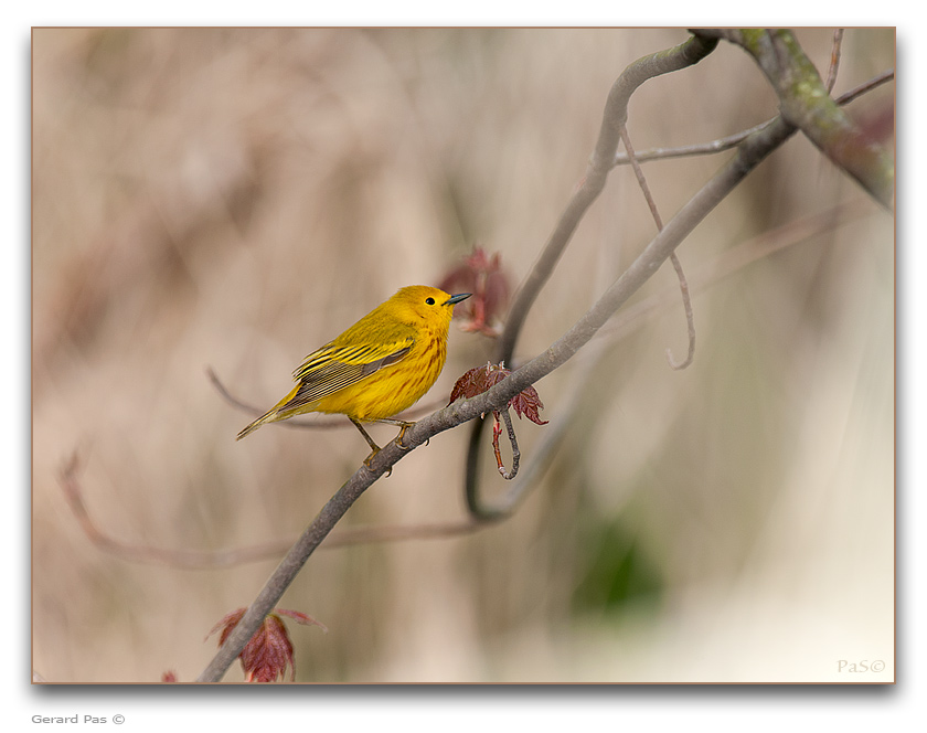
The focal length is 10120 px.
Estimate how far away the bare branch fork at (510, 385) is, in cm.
412.0
